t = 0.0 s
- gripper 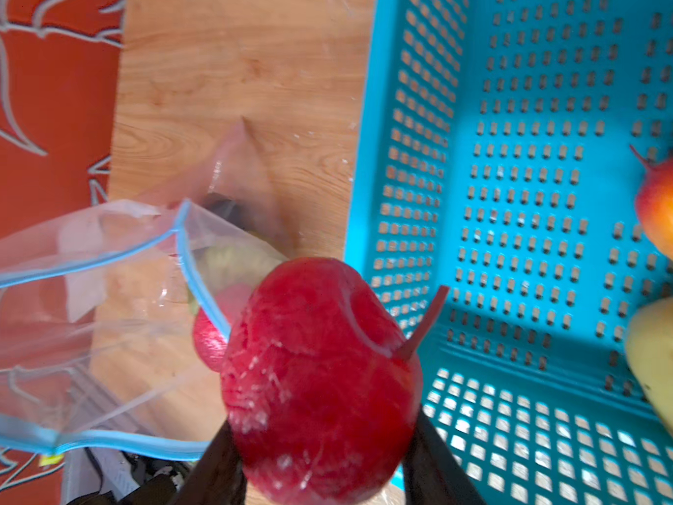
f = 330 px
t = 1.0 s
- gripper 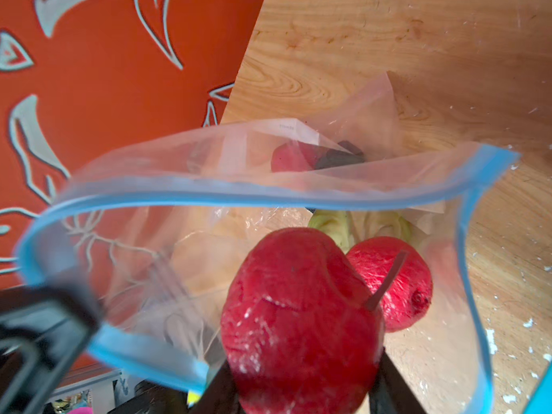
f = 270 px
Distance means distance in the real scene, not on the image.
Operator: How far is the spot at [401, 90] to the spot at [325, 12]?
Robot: 17.3 cm.
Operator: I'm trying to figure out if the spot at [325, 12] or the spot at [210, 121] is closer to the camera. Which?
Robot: The spot at [325, 12].
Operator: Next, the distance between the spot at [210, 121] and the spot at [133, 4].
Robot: 19.8 cm.
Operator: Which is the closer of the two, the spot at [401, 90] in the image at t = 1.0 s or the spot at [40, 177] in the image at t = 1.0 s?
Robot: The spot at [401, 90] in the image at t = 1.0 s.
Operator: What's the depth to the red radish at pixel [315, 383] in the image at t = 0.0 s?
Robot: 7.3 cm.
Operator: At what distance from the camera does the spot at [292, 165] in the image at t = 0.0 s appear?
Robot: 34.5 cm.
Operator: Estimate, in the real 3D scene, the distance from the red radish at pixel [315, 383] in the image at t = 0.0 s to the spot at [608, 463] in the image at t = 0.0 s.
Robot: 21.1 cm.
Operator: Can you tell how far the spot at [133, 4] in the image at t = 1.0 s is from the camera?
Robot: 41.7 cm.
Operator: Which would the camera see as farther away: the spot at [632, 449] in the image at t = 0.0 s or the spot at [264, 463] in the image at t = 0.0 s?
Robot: The spot at [632, 449] in the image at t = 0.0 s.
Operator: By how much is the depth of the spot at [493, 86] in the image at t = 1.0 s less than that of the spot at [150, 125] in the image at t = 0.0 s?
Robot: 23.5 cm.
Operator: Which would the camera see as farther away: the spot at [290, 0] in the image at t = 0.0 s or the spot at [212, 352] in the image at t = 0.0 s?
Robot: The spot at [290, 0] in the image at t = 0.0 s.
